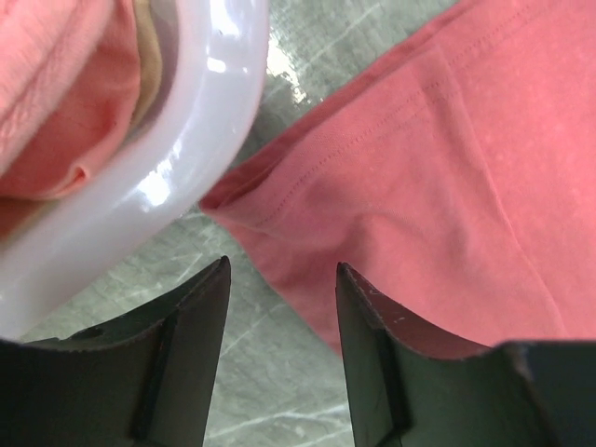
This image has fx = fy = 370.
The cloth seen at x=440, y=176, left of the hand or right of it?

Right

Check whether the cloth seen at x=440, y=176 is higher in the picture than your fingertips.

Yes

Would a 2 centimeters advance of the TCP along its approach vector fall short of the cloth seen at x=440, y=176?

Yes

